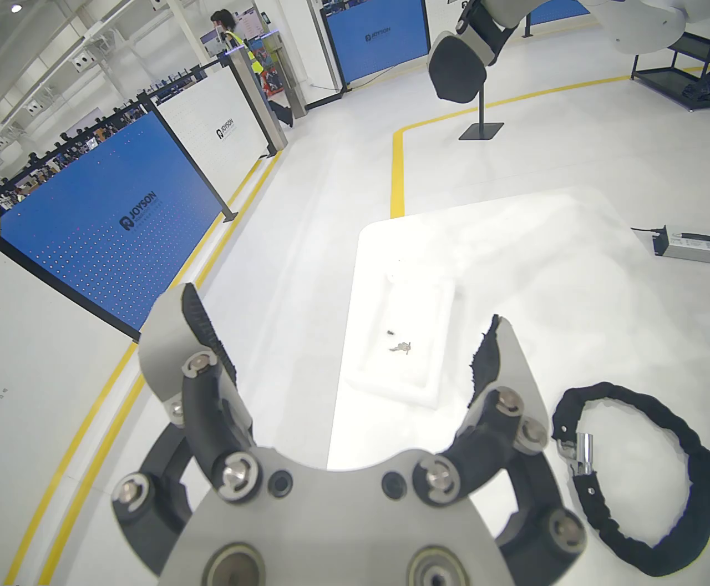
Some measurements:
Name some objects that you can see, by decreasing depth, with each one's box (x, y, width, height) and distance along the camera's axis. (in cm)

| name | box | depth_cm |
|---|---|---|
| blue partition panel | [327, 0, 101, 83] | 388.7 |
| white partition panel | [425, 0, 40, 43] | 356.7 |
| white partition panel | [158, 68, 110, 133] | 267.0 |
| black metal stand | [459, 86, 45, 54] | 209.9 |
| black metal stand | [137, 92, 100, 131] | 197.8 |
| blue partition panel | [1, 113, 220, 217] | 181.4 |
| white plastic tray | [346, 274, 109, 134] | 49.9 |

